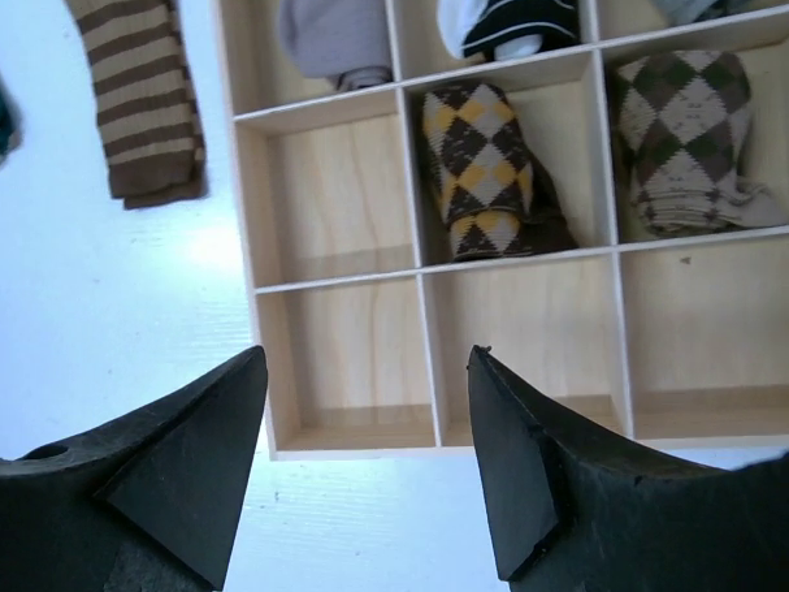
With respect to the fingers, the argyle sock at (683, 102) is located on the right.
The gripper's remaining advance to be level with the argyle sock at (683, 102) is 16.2 cm.
